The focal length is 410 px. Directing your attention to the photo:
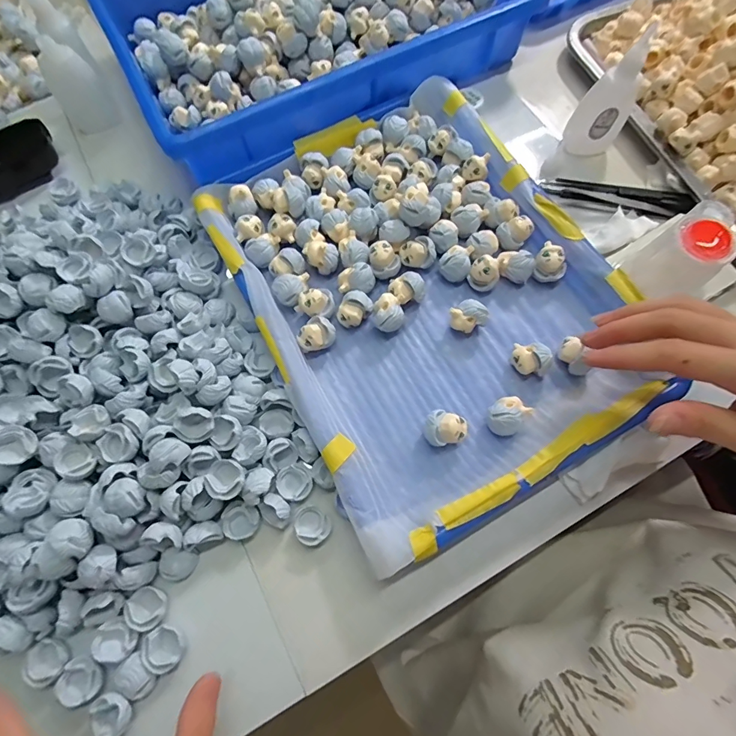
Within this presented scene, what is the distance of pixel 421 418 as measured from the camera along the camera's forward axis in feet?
0.97

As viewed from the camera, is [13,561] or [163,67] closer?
[13,561]

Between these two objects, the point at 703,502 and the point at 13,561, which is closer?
the point at 13,561

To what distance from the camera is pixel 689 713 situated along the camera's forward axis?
6.88 inches

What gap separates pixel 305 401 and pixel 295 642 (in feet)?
0.49

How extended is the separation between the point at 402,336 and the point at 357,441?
88 millimetres

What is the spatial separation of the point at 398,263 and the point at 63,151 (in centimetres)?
34.4

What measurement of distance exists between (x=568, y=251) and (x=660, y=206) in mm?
111

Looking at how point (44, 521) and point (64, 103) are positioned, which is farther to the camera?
point (64, 103)

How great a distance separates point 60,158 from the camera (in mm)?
388

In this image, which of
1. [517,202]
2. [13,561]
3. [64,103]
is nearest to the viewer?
[13,561]

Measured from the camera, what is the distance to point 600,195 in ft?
1.15

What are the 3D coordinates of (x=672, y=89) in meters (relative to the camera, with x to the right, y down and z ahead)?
(0.269, -0.246, 0.361)

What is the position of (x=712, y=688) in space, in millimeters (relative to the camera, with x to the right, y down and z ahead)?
(150, 140, 178)

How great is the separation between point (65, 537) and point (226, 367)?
133 millimetres

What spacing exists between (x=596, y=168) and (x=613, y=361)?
244 millimetres

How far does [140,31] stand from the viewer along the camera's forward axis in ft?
1.36

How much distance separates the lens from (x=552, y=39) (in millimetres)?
414

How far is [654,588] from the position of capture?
24.1 cm

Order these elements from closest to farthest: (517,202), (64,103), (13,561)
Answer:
(13,561) → (517,202) → (64,103)

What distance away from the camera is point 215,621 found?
10.33 inches

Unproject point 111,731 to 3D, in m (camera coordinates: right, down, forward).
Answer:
(-0.147, 0.208, 0.235)

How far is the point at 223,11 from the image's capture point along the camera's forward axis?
1.220 ft
